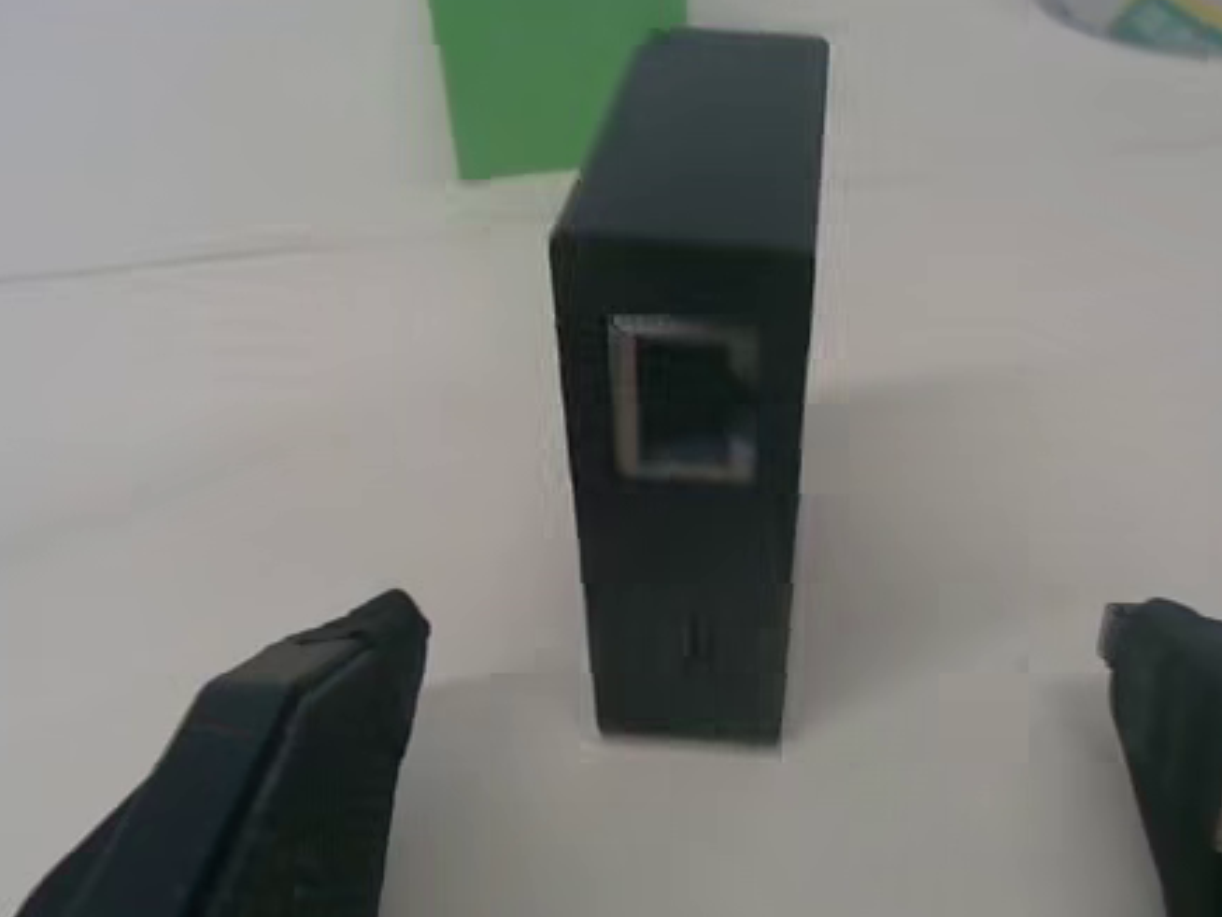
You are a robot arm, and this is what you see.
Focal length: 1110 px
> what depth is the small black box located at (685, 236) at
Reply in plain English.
The camera is 8.0 cm from the small black box located at (685, 236).
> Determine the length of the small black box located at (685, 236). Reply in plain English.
I make the small black box located at (685, 236) about 7.0 cm.
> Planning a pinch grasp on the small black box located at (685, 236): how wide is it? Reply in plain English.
I'd estimate 1.9 cm.
